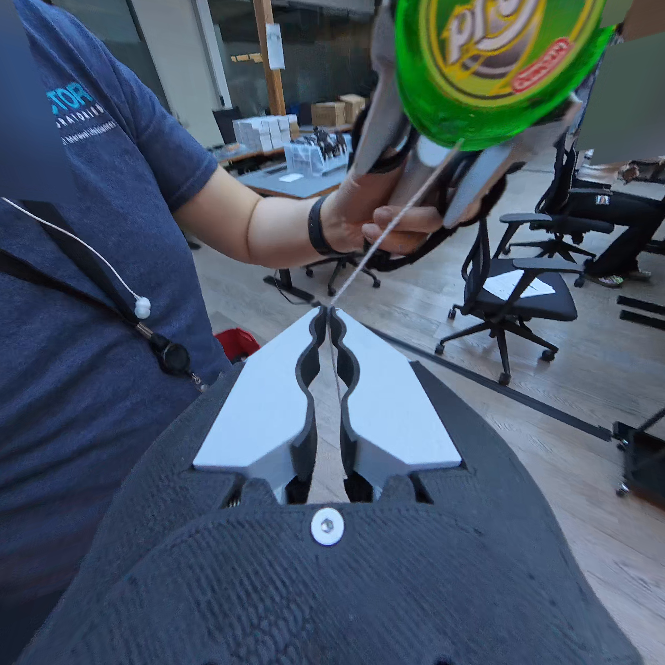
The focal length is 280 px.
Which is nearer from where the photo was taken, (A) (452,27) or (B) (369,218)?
(A) (452,27)

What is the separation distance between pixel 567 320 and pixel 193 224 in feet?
5.181

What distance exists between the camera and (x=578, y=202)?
196.6 cm

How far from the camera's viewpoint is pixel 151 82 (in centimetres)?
410.3

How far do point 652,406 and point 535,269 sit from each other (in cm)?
104.5

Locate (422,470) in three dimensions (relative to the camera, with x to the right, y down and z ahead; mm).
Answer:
(20, 31, 64)

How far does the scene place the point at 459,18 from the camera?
0.075 metres

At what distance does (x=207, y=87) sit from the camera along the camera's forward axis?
4711 mm

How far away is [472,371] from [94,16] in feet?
19.238

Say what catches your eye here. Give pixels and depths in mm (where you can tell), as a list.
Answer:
- seated person (611, 223): 1939 mm
- white string (383, 236)
- yoyo (496, 72): 78 mm
- blue shirt (90, 324): 231 mm

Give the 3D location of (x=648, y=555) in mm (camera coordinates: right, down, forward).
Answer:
(1121, 791, 990)

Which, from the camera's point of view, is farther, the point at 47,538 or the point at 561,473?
the point at 561,473

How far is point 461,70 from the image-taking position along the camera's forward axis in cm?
7.9

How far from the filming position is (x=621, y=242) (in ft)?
6.578

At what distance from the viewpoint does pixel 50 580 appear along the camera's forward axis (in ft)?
0.784

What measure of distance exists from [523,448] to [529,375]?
48.4cm

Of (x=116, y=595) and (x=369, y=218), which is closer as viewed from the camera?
(x=116, y=595)

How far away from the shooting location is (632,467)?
1107 millimetres
